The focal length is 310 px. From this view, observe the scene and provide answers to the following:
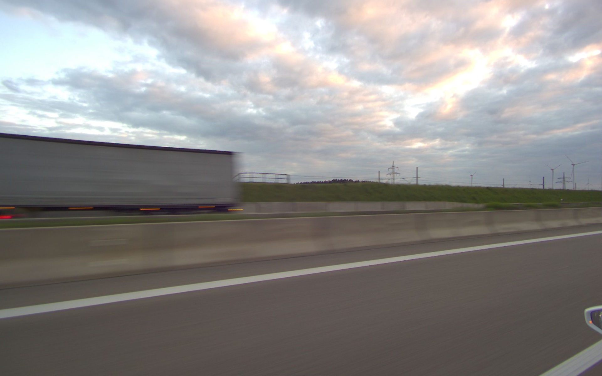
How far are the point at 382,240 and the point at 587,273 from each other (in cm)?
397

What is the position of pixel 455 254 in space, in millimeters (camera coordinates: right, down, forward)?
(3479, 1419, 7074)

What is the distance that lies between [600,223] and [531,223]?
6.15m

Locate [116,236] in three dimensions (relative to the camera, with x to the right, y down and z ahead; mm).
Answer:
(-3176, 757, 5248)

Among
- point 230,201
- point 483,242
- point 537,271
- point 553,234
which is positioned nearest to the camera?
point 537,271

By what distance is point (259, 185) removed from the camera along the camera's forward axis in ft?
62.6

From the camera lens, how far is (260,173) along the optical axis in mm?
19161

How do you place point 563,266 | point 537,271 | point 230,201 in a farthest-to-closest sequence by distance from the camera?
point 230,201, point 563,266, point 537,271

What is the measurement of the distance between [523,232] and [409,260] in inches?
292

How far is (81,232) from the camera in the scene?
5.01m

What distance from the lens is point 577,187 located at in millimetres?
76445

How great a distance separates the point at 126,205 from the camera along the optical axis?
15.5m

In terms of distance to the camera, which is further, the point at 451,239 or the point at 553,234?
the point at 553,234

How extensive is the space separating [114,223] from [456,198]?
48.2 metres

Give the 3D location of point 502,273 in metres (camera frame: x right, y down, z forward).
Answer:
(3.56, 1.43, 5.52)

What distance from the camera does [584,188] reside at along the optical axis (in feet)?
262

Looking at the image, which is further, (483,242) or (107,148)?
(107,148)

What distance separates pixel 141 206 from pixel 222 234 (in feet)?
40.1

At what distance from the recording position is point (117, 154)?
15.4 meters

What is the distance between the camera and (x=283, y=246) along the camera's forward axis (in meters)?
6.68

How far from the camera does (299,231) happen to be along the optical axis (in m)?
7.01

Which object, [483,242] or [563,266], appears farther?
[483,242]

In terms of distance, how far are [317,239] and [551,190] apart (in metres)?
78.8
